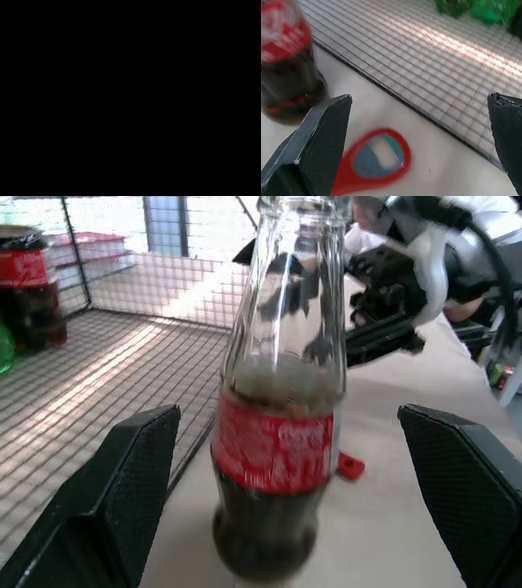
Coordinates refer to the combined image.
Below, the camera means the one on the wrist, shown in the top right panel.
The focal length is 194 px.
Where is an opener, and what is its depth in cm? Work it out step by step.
Location: (374, 159)
Edge pixels: (362, 137), (373, 187)
Apparent span = sqrt((373 - 362)^2 + (187 - 137)^2) = 51 px
True span ≈ 4.1 cm
Distance from the camera = focal length * true span / apparent span = 194 * 4.1 / 51 = 15.6 cm
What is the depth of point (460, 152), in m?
0.171
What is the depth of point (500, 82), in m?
0.238
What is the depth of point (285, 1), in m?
0.111
